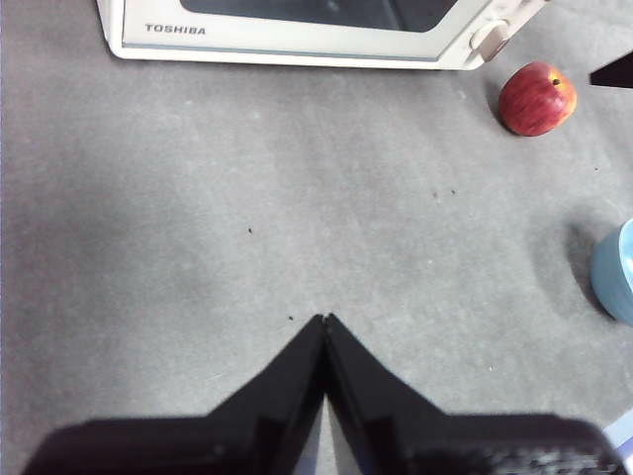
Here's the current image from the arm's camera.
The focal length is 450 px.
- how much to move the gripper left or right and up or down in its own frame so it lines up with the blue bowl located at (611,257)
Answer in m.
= 0.283 to the right, then 0.103 down
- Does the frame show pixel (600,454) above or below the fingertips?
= below
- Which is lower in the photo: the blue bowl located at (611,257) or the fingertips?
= the fingertips
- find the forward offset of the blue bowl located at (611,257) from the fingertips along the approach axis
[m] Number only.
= 0.306
